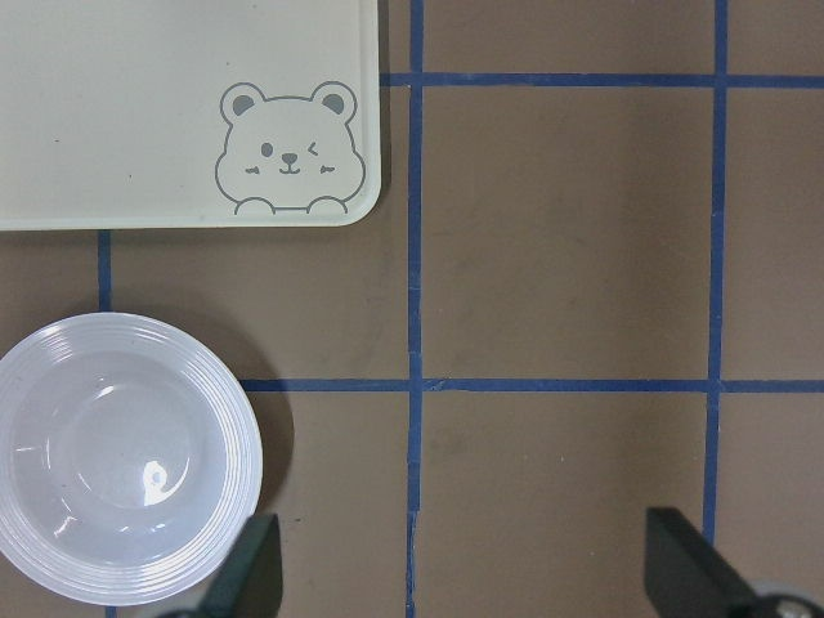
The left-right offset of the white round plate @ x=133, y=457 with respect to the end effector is 24 cm left.
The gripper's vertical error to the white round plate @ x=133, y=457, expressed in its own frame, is 9 cm down.
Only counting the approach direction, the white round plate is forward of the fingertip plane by 31 cm.
